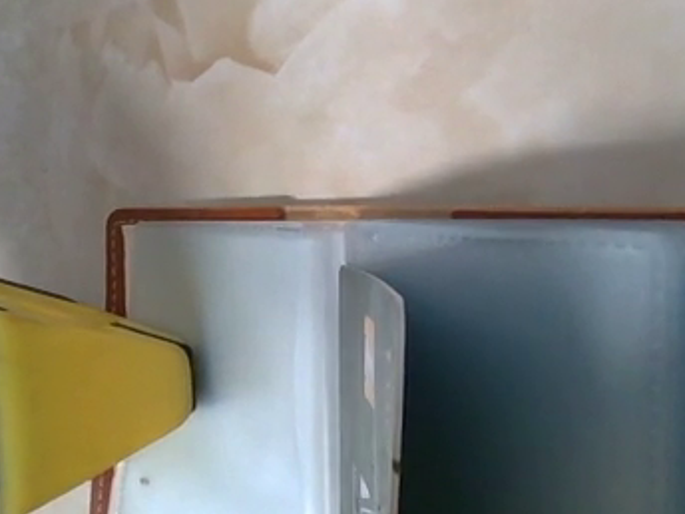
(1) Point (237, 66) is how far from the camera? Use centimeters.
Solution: 15.2 centimeters
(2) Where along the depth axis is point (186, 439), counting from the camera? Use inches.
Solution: 6.5 inches
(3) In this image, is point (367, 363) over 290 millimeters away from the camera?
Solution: No
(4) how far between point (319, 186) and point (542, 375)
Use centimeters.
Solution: 5.6 centimeters
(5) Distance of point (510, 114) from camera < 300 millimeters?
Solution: Yes
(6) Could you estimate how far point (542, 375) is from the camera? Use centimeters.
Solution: 9.9 centimeters
